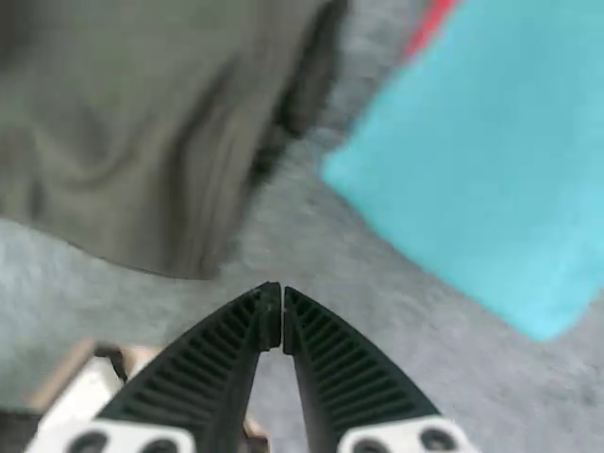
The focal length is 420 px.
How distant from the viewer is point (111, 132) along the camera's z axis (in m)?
0.22

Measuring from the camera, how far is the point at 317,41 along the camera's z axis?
0.21 meters

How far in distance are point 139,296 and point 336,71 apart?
0.16 metres

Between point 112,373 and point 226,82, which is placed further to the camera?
point 112,373

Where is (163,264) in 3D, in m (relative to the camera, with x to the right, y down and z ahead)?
(-0.082, 0.021, 0.238)

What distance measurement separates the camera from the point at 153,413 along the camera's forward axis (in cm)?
8.0

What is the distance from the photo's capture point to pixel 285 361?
0.859 feet

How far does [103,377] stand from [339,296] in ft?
0.46

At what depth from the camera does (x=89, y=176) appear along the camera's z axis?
222mm

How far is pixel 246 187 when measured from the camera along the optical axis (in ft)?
0.76

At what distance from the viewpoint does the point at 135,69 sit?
21.0 cm

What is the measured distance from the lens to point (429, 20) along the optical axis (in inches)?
8.39

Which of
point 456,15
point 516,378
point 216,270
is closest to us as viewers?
point 456,15

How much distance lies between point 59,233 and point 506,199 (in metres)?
0.23

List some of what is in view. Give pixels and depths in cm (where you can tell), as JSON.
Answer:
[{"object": "teal shirt", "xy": [491, 160], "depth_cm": 19.2}, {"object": "red shirt", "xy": [429, 23]}]

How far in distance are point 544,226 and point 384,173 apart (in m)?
0.08

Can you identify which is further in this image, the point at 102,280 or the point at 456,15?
the point at 102,280

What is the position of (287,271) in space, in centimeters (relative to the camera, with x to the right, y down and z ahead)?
(-1.4, 2.6, 24.6)
